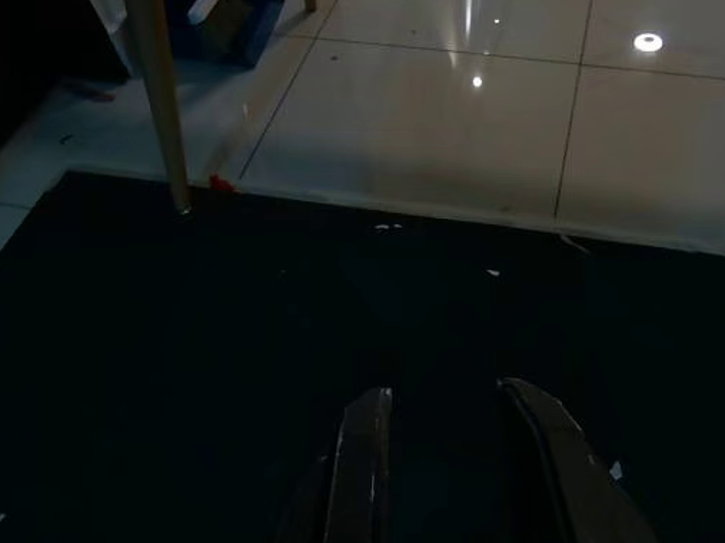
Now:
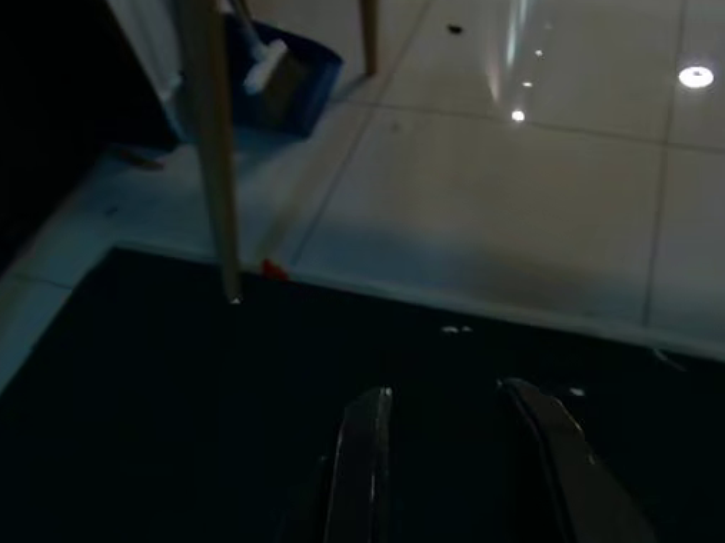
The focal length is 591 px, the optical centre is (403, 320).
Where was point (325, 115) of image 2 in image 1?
[268, 48]
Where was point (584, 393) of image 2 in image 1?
[500, 274]
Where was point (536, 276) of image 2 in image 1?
[460, 180]
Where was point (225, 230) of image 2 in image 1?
[168, 135]
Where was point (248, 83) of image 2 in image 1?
[192, 13]
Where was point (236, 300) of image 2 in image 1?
[186, 211]
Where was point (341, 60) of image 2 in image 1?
out of view
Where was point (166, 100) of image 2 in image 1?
[113, 33]
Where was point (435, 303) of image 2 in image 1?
[368, 206]
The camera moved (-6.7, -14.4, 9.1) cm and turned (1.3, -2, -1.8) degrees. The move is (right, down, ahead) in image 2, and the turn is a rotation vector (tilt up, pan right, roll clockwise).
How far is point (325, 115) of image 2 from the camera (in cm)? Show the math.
Match in image 1: (268, 48)
Lens distortion: small
Without the rotation = (268, 48) rotated by (-1.3, 2, 1.8) degrees = (299, 62)
Disparity in y = 62 - 115 = -53 px
Pixels from centre = 62 - 320 = -258 px
Depth = (focal length * move down - pixels from centre * move ahead) / disparity = (591 * (-14.4) - (-258) * 9.1) / (-53) = (-8510.4 - (-2347.8)) / (-53) = -6162.6 / (-53) = 116.3 cm
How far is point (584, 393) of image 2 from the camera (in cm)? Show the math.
Match in image 1: (500, 274)
Lens distortion: small
Without the rotation = (500, 274) rotated by (-1.3, 2, 1.8) degrees = (522, 291)
Disparity in y = 291 - 393 = -102 px
Pixels from centre = 291 - 320 = -29 px
Depth = (focal length * move down - pixels from centre * move ahead) / disparity = (591 * (-14.4) - (-29) * 9.1) / (-102) = (-8510.4 - (-263.9)) / (-102) = -8246.5 / (-102) = 80.8 cm
